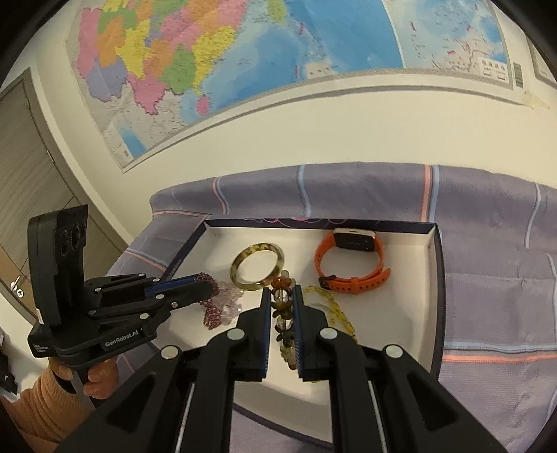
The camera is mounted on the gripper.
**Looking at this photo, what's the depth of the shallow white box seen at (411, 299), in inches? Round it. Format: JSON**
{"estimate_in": 6}

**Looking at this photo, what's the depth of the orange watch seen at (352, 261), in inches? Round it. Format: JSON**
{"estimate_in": 8}

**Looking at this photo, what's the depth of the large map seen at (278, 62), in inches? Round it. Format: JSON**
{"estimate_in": 7}

